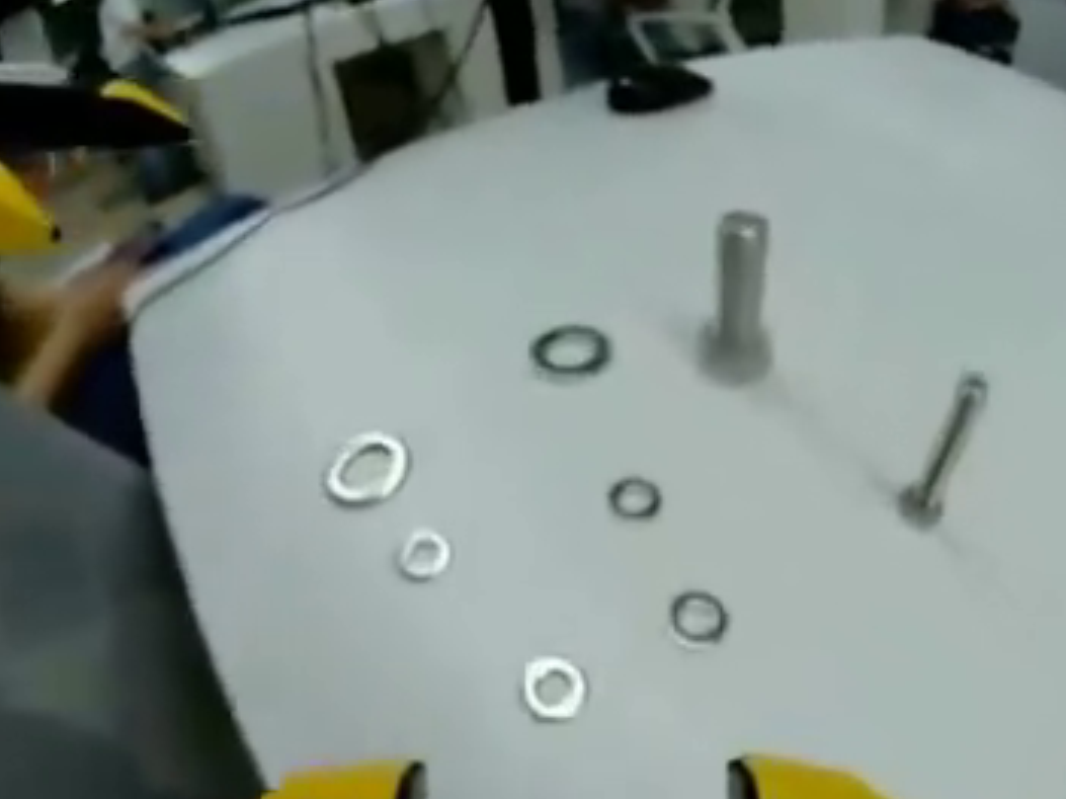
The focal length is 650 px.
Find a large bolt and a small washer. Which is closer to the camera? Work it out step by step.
Large bolt: at (733, 338), depth ≈ 24.6 cm
Small washer: at (566, 347), depth ≈ 28.3 cm
Compare the depths: 24.6 < 28.3
Answer: large bolt
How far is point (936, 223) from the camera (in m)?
0.333
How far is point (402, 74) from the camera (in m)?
1.914
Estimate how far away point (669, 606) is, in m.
0.195
